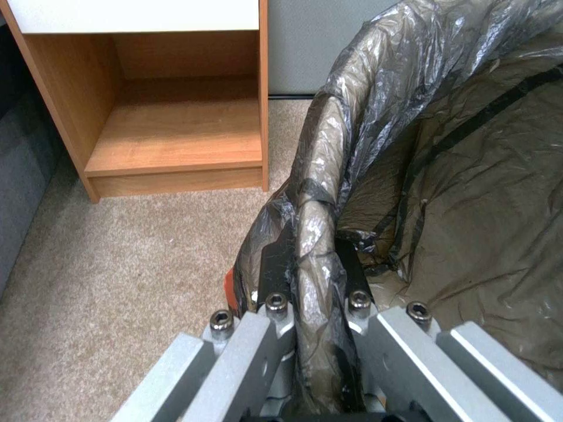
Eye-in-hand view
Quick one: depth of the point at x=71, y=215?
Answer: Approximately 56 centimetres.
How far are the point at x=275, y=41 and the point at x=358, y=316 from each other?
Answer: Approximately 75 centimetres.
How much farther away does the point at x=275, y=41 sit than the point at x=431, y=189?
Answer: Approximately 54 centimetres.
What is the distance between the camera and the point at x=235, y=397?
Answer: Approximately 7 centimetres.
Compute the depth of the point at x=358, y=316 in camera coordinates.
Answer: Approximately 10 centimetres.
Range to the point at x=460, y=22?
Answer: Approximately 13 centimetres.
